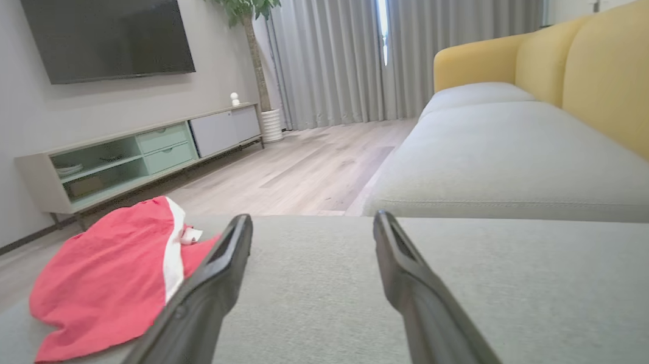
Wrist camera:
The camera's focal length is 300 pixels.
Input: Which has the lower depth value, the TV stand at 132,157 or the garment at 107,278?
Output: The garment.
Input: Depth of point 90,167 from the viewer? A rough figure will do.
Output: Estimated at 1.8 m.
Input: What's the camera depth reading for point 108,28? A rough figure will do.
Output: About 2.0 m.
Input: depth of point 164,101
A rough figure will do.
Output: 2.5 m or so.
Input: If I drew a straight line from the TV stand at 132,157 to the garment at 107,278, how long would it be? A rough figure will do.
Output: 1.9 m
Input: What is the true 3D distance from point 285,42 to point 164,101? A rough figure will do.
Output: Roughly 1.9 m in a straight line.
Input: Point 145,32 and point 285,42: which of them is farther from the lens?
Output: The more distant is point 285,42.
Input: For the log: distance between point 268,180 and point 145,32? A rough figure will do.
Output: Looks like 1.5 m.
